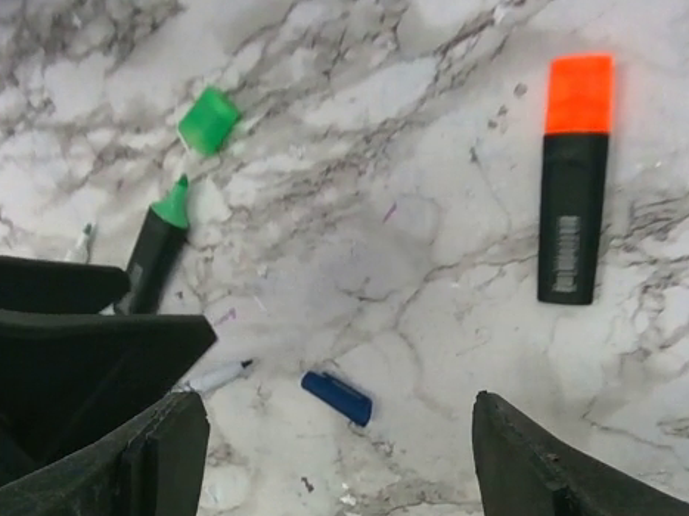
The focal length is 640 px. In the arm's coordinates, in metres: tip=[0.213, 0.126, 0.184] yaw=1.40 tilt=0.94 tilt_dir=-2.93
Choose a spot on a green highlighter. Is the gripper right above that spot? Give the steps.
Green highlighter: pixel (165, 224)
Spot straight below the gripper: (515, 356)
Offset right in the picture ≈ -0.196 m
Offset up in the picture ≈ 0.073 m
Picture right, in the arm's axes = (cos(yaw), sin(yaw)) = (cos(1.40), sin(1.40)) = (0.170, 0.985)
Picture up, in the arm's axes = (-sin(yaw), cos(yaw)) = (-0.985, 0.170)
Move = offset right × picture right + offset up × picture up = -0.196 × (0.170, 0.985) + 0.073 × (-0.985, 0.170) = (-0.105, -0.181) m
Target = tip + move = (0.213, 0.126) + (-0.105, -0.181) = (0.108, -0.055) m
Distance to move = √((-0.105)² + (-0.181)²) = 0.209 m
Lined up (within 0.02 m)? 0.209 ≥ 0.02, so no
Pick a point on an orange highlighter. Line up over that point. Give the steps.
Orange highlighter: pixel (579, 92)
Spot straight below the gripper: (515, 356)
Offset right in the picture ≈ 0.032 m
Offset up in the picture ≈ 0.114 m
Picture right, in the arm's axes = (cos(yaw), sin(yaw)) = (cos(1.40), sin(1.40)) = (0.170, 0.985)
Picture up, in the arm's axes = (-sin(yaw), cos(yaw)) = (-0.985, 0.170)
Move = offset right × picture right + offset up × picture up = 0.032 × (0.170, 0.985) + 0.114 × (-0.985, 0.170) = (-0.107, 0.051) m
Target = tip + move = (0.213, 0.126) + (-0.107, 0.051) = (0.106, 0.177) m
Distance to move = √((-0.107)² + 0.051²) = 0.119 m
Lined up before moving (within 0.02 m)? 0.119 ≥ 0.02, so no
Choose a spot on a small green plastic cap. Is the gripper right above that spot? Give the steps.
Small green plastic cap: pixel (205, 126)
Spot straight below the gripper: (515, 356)
Offset right in the picture ≈ -0.166 m
Offset up in the picture ≈ 0.126 m
Picture right, in the arm's axes = (cos(yaw), sin(yaw)) = (cos(1.40), sin(1.40)) = (0.170, 0.985)
Picture up, in the arm's axes = (-sin(yaw), cos(yaw)) = (-0.985, 0.170)
Move = offset right × picture right + offset up × picture up = -0.166 × (0.170, 0.985) + 0.126 × (-0.985, 0.170) = (-0.152, -0.142) m
Target = tip + move = (0.213, 0.126) + (-0.152, -0.142) = (0.061, -0.016) m
Distance to move = √((-0.152)² + (-0.142)²) = 0.208 m
Lined up (within 0.02 m)? 0.208 ≥ 0.02, so no
